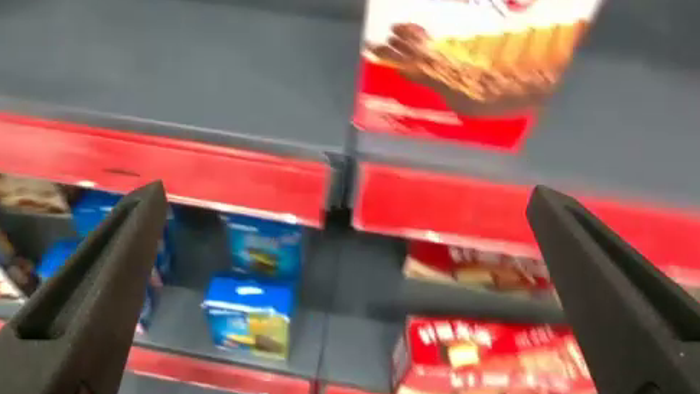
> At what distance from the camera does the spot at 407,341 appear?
Approximately 49.8 cm
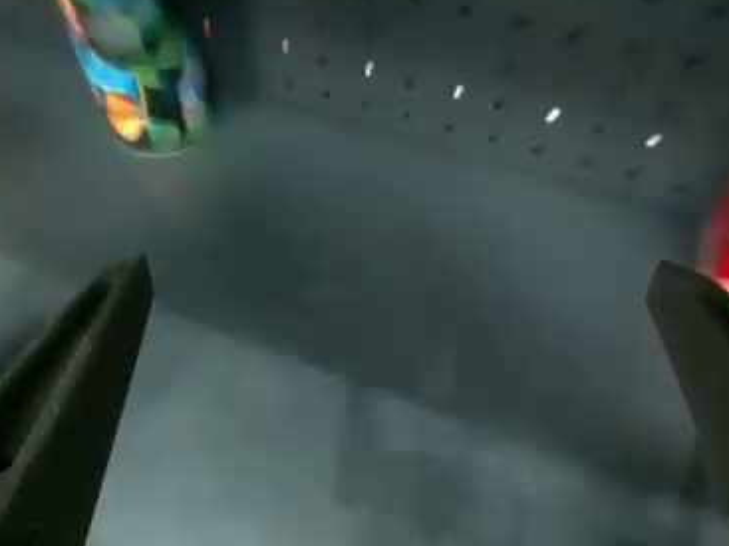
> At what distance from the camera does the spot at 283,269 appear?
Approximately 33.1 cm
